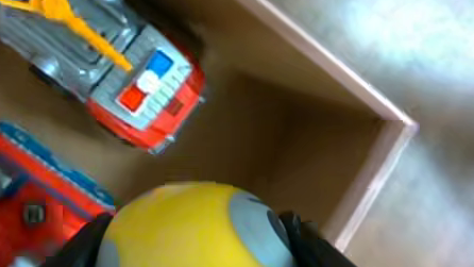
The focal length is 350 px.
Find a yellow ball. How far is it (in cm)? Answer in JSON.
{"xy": [195, 244], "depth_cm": 6.8}
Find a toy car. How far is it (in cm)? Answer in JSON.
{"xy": [96, 50], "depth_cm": 14.3}
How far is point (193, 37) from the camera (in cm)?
21.4
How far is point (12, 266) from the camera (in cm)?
13.6
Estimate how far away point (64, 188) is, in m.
0.167
